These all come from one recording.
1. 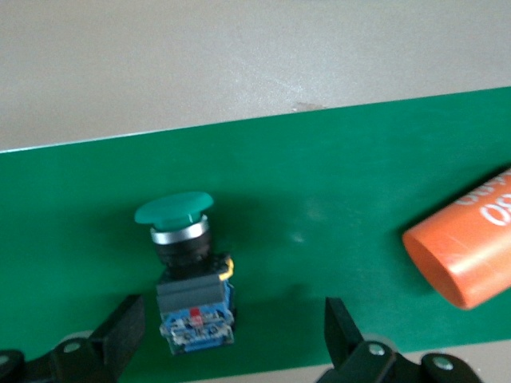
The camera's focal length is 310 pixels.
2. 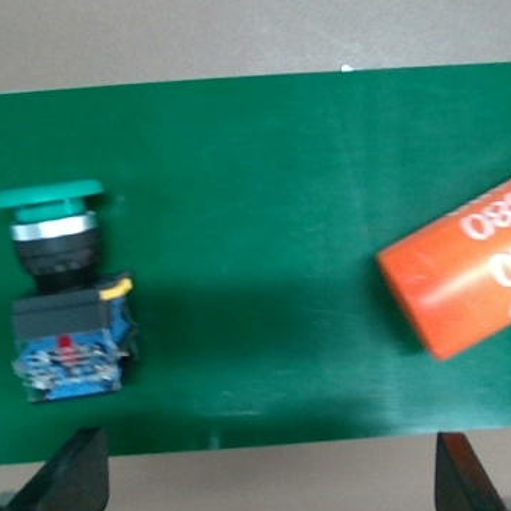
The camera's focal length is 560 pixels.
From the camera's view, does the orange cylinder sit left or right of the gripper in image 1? right
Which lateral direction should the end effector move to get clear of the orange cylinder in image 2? left
